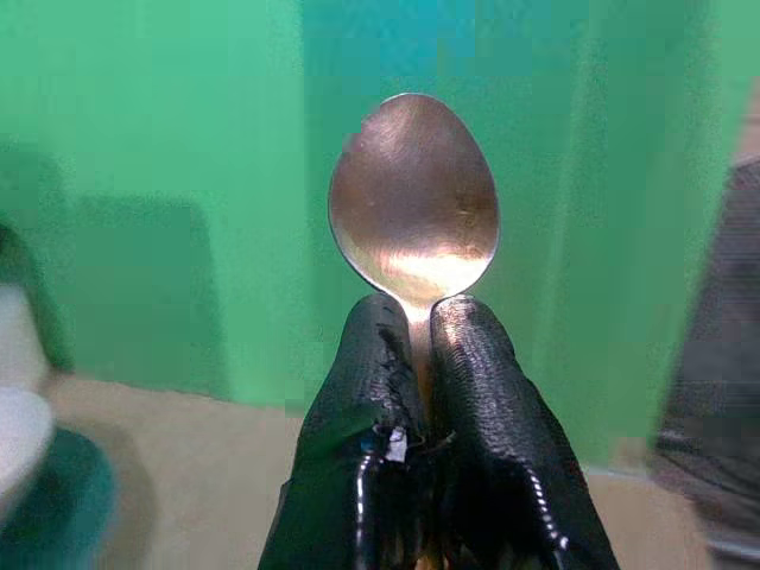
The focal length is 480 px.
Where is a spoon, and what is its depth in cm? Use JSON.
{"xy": [413, 197], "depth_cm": 11.3}
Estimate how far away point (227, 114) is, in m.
0.345
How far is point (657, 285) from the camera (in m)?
0.313
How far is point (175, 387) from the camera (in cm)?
45.7
